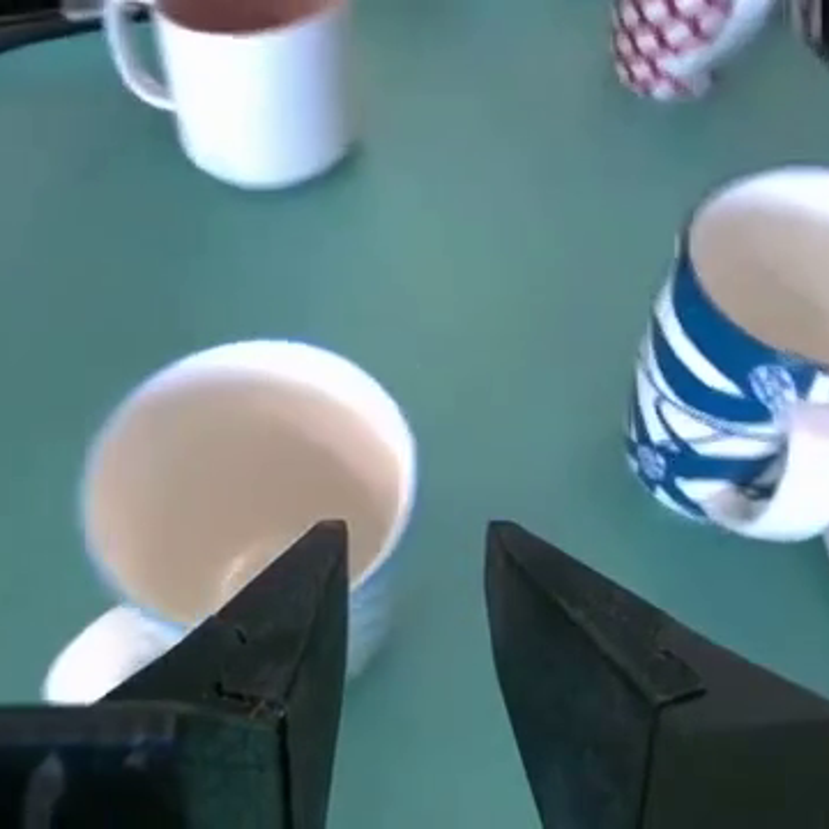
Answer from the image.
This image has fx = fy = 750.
<question>Suppose a sheet of paper hides the photo's right half. Would most of the blue-striped mug at (804, 346) be hidden?</question>
<answer>Yes</answer>
<question>In a copy of this image mirrored left-to-right, is the blue-striped mug at (804, 346) to the right or left of the round cream mug at (252, 498)?</question>
<answer>Left</answer>
<question>When the gripper slides sideways to push the round cream mug at (252, 498), which side of the gripper trails, right or left, from the camera's view?</question>
<answer>Right</answer>
